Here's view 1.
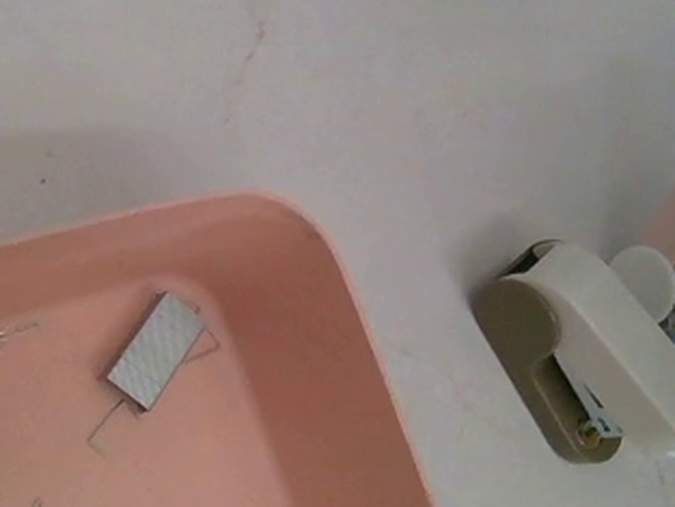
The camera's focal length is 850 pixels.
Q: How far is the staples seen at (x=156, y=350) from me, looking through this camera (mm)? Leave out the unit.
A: 189
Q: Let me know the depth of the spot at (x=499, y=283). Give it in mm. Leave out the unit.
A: 246
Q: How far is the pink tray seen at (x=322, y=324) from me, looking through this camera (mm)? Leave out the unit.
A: 183
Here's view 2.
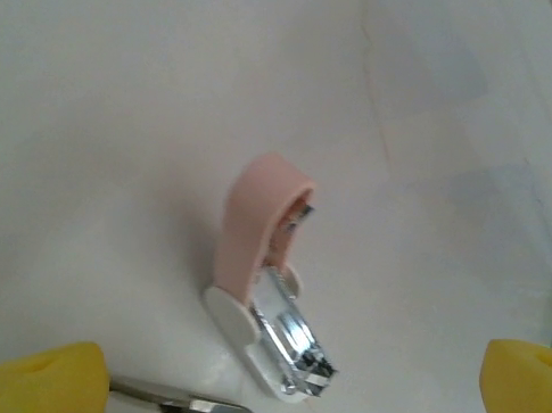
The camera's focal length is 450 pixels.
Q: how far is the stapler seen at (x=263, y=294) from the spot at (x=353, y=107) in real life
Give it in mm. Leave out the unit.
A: 118
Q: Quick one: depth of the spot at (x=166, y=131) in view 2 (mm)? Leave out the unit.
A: 168
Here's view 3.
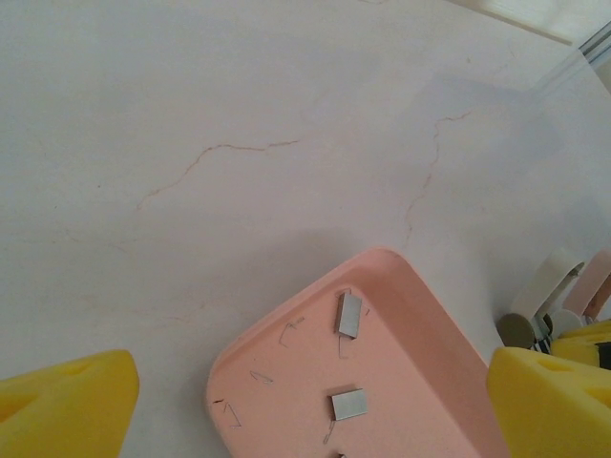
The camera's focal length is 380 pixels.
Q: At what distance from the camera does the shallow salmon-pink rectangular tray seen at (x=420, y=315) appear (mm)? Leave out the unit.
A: 218
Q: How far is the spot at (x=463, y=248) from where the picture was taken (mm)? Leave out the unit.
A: 303
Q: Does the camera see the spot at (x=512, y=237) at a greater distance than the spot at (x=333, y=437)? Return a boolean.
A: True
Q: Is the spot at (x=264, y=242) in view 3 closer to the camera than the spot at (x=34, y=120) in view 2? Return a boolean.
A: False
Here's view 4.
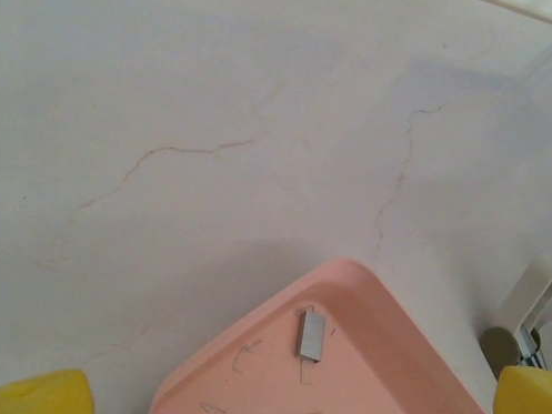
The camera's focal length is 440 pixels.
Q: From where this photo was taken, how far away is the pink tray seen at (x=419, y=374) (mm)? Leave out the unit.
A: 219
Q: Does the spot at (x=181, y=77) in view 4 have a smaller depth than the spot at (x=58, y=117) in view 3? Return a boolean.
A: False
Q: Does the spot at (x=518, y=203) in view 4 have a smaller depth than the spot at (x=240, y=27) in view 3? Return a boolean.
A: False
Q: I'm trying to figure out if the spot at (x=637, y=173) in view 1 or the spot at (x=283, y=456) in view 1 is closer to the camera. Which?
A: spot at (x=283, y=456) in view 1
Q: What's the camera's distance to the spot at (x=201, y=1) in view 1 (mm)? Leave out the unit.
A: 229
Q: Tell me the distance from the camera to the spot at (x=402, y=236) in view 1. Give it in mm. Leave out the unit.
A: 248
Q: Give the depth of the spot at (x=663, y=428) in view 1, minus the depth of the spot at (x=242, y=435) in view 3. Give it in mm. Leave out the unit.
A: 55
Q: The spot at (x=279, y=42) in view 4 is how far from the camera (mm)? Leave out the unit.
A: 363
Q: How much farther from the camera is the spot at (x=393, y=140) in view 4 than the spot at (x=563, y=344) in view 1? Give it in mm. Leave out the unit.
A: 118
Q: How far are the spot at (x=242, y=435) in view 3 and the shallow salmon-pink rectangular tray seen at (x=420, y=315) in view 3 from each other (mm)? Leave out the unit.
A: 116
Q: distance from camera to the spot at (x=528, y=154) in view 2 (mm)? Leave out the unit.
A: 357
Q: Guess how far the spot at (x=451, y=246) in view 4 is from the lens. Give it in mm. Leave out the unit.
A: 321
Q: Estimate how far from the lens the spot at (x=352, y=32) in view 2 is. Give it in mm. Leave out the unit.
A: 239
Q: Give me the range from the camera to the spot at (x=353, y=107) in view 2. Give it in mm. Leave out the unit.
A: 233
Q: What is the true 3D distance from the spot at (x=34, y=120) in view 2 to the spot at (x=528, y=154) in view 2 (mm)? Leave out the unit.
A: 355
